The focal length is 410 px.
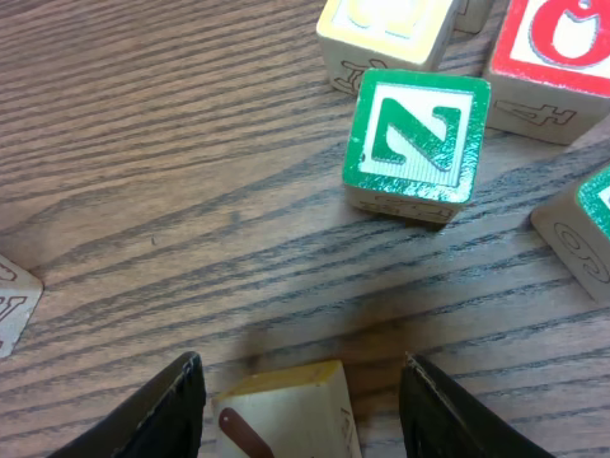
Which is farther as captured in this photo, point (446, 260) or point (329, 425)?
point (446, 260)

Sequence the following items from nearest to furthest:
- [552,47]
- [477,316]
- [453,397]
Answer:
[453,397]
[552,47]
[477,316]

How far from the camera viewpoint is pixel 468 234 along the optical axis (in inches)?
4.71

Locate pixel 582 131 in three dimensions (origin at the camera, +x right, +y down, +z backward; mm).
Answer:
(72, -25, -106)

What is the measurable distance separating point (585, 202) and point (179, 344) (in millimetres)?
118

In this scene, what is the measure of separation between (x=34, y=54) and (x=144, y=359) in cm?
13.0

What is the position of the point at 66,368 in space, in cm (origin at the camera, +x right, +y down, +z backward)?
(-8.2, 4.8, -14.0)

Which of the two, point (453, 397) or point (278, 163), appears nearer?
point (453, 397)

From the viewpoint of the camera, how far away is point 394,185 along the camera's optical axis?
0.096m

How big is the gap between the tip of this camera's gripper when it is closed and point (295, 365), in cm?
3.0

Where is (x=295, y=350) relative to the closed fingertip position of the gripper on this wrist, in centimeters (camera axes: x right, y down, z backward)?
(-0.1, 0.2, -3.0)

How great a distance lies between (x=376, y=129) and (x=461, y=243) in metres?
0.045

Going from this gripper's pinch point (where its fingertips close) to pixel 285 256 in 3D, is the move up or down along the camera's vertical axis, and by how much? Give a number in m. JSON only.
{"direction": "up", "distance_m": 0.026}

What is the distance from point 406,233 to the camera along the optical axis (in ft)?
0.404

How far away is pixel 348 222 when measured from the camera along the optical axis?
0.127 metres

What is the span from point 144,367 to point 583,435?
5.05 inches

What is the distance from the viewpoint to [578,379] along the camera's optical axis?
10.9cm

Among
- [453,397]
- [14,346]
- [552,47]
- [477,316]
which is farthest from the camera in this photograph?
[14,346]

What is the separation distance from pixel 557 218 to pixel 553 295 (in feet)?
0.083

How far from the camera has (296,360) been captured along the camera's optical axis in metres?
0.124

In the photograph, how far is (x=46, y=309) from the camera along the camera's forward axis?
5.70 inches

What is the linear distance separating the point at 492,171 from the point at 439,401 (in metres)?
0.074

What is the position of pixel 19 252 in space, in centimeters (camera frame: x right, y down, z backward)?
(-10.6, 0.9, -15.0)

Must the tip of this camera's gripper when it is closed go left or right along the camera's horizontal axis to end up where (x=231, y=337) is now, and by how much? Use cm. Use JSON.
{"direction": "left", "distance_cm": 2.2}

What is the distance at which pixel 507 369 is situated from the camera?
0.369 feet

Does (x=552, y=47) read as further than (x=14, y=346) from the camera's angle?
No

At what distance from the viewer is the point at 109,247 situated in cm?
14.3
